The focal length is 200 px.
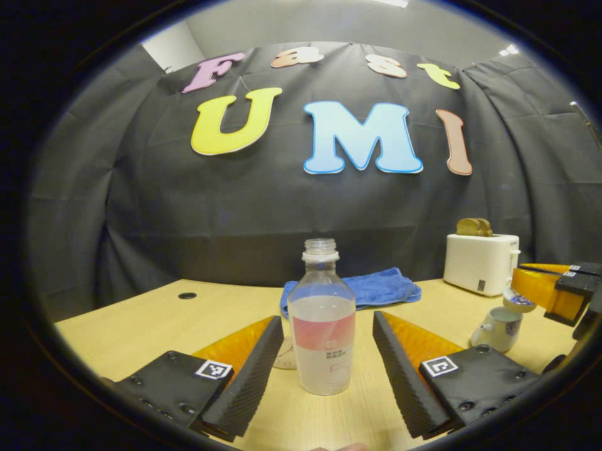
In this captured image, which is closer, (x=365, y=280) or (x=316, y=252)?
(x=316, y=252)

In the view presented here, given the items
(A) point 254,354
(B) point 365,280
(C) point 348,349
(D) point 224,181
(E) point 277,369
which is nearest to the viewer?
(A) point 254,354

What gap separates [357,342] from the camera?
26.4 cm

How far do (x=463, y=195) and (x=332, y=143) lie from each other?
0.498 m

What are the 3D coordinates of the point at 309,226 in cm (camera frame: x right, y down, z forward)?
(2.4, 0.3, 56.6)

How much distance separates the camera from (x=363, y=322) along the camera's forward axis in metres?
0.331

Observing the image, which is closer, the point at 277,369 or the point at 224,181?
the point at 277,369

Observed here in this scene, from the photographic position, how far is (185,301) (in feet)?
1.499

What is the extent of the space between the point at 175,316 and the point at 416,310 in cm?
54.4

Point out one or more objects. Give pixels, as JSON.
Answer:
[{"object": "clear uncapped water bottle", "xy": [322, 326]}, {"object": "lid", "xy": [520, 299]}, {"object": "wood-grain desk", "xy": [140, 319]}, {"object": "round teapot", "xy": [498, 329]}]

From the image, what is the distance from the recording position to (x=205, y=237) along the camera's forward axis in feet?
1.987

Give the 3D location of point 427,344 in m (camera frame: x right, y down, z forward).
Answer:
(0.069, 0.077, 0.076)

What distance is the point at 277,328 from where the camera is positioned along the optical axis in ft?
0.421

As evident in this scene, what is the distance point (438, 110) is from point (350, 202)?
0.596m

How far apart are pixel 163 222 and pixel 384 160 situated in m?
0.792

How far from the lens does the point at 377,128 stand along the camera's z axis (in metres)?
0.541

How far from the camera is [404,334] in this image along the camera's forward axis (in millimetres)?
95

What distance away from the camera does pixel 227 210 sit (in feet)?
1.953
